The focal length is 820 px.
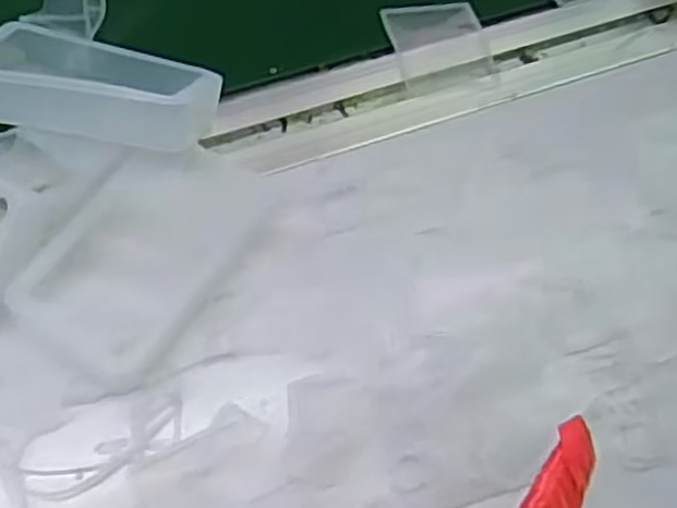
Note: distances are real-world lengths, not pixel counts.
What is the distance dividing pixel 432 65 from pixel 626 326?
14.0cm

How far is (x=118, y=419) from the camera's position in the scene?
0.284 meters

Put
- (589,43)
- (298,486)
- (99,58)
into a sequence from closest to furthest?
(298,486), (99,58), (589,43)

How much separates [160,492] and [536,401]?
138 millimetres

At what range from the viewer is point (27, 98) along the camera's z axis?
303 mm

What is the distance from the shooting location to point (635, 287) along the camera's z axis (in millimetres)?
338

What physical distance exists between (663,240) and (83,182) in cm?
23.6

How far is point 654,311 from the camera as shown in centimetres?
33.2

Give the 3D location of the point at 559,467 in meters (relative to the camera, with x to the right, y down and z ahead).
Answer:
(0.053, 0.052, 0.205)

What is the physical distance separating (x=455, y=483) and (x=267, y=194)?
126 millimetres

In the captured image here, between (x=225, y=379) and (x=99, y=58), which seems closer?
(x=225, y=379)

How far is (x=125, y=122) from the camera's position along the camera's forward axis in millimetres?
308

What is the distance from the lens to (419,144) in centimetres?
35.6

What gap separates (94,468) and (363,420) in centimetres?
9.5

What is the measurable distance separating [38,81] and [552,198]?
21.1cm

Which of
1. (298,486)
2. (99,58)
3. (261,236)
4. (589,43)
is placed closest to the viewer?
(298,486)

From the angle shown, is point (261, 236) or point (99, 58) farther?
point (99, 58)

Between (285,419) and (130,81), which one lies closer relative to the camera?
(285,419)

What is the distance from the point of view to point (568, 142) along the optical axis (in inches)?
14.41

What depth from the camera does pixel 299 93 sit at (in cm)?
36.3

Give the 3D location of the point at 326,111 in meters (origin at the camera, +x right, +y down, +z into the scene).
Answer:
(-0.005, -0.063, 0.363)

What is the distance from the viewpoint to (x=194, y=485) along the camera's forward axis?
27.9cm

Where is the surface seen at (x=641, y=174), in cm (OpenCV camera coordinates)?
(13.2, -3.5, 36.7)
